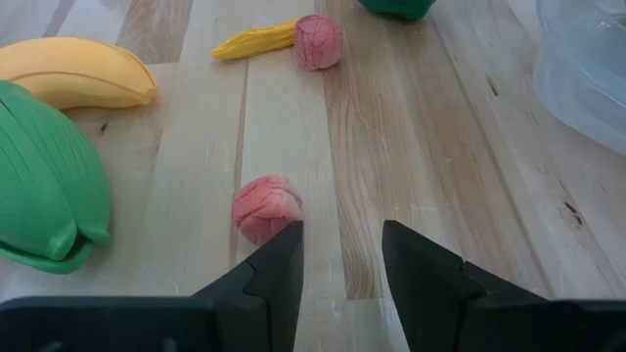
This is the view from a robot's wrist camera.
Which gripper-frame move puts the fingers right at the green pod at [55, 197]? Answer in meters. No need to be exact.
left by 0.10 / up by 0.01 / forward by 0.01
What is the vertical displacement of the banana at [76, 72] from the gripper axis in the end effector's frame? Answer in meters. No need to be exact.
up by 0.05
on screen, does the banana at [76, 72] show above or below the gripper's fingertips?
above
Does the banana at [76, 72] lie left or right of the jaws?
left
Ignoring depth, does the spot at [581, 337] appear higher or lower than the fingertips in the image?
lower
